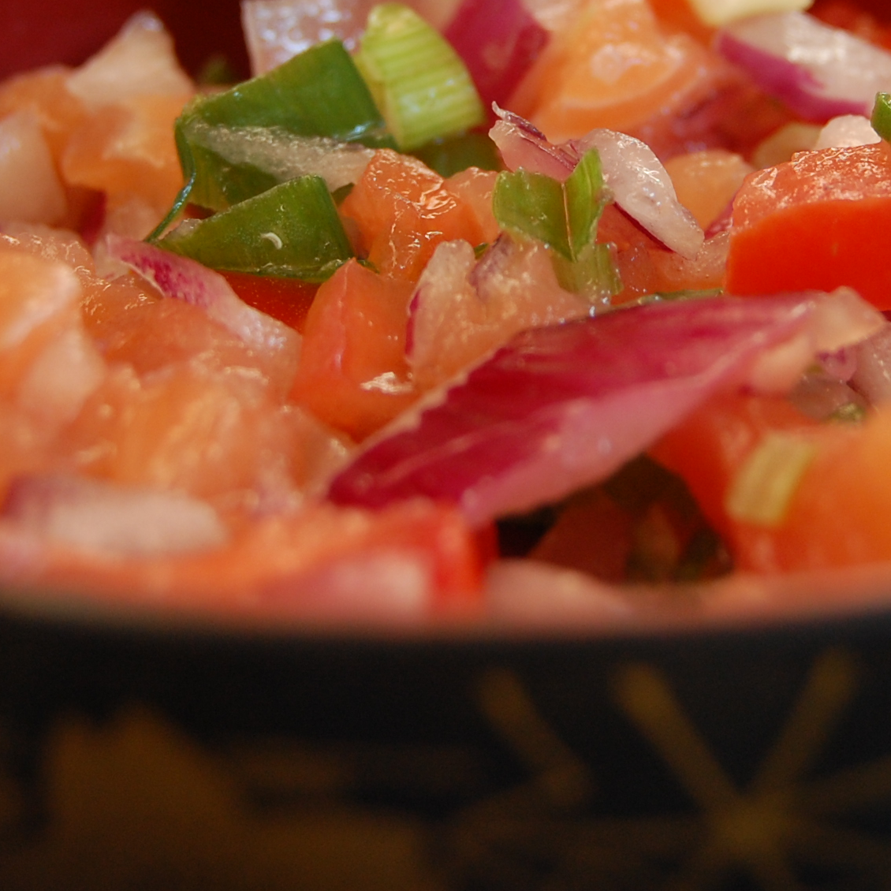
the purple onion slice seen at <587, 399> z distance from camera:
154 mm
